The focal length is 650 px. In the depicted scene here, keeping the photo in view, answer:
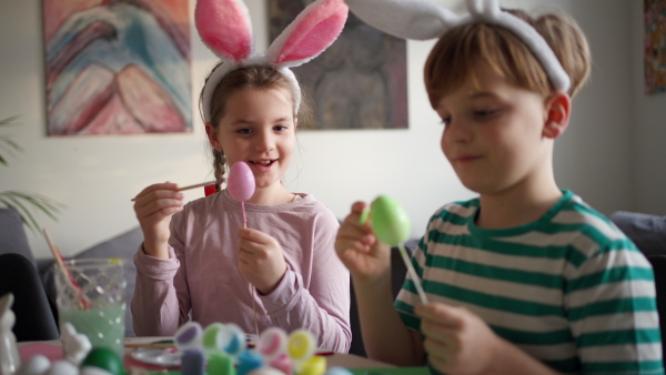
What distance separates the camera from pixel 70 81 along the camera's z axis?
124 inches

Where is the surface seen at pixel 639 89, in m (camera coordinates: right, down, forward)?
(1.71, -0.55, 3.62)

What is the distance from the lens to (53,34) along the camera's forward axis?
10.2 ft

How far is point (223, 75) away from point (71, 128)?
1792mm

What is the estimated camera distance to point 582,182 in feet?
12.2

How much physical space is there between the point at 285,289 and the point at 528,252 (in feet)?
1.71

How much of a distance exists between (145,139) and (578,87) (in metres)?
2.57

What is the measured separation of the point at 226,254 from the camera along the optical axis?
5.17 feet

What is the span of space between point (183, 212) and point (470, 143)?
0.93 meters

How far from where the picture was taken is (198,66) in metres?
3.29

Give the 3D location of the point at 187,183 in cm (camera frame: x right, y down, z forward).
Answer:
(-74, -2, 328)

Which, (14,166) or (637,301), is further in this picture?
(14,166)

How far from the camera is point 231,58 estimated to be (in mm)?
1617

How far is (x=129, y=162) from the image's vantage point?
3230 millimetres

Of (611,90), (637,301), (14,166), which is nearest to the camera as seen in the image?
(637,301)

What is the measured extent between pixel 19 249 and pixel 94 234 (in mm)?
476

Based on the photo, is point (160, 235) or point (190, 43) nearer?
point (160, 235)

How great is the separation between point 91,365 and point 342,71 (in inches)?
111

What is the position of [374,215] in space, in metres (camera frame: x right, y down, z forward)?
(0.06, 0.04, 0.93)

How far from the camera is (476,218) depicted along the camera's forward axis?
1.09m

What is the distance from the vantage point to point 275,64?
1618mm

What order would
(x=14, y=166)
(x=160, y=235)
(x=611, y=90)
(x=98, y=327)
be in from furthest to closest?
1. (x=611, y=90)
2. (x=14, y=166)
3. (x=160, y=235)
4. (x=98, y=327)

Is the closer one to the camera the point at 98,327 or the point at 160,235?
the point at 98,327
